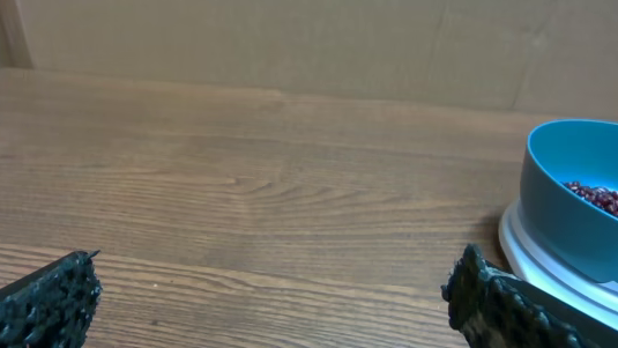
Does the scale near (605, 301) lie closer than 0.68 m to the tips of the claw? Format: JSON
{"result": true}
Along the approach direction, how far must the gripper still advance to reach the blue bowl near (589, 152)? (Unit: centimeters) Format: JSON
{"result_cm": 22.7}
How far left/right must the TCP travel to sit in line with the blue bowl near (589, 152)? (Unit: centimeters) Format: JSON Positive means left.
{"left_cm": -27.8}
